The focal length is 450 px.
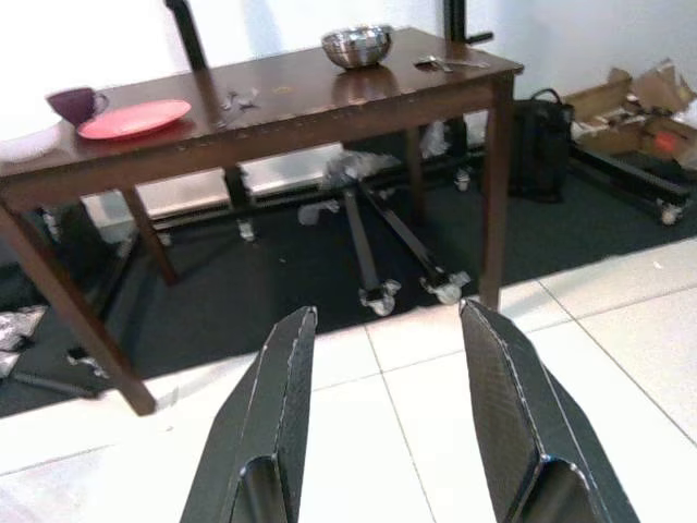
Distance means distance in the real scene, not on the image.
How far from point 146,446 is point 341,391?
46.1 cm

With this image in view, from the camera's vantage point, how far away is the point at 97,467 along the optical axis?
3.203 feet

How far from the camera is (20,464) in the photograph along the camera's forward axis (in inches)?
39.83

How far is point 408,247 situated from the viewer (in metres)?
1.287

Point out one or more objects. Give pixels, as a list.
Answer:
- dark wooden worktop (273, 104)

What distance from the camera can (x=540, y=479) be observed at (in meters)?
0.070

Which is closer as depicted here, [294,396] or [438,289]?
[294,396]

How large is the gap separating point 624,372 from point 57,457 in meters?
1.297

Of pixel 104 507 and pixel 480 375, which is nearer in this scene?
pixel 480 375

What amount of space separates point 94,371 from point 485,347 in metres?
1.332

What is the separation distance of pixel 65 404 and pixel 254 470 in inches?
52.88

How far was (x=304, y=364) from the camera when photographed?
0.094 m

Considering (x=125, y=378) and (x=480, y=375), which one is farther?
(x=125, y=378)

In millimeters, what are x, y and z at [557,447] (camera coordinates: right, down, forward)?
(31, 29, 68)

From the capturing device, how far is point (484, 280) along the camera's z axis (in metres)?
1.072

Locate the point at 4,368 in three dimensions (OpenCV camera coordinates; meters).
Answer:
(-0.988, 0.313, 1.252)

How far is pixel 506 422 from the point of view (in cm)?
8.0

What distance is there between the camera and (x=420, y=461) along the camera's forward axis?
877mm
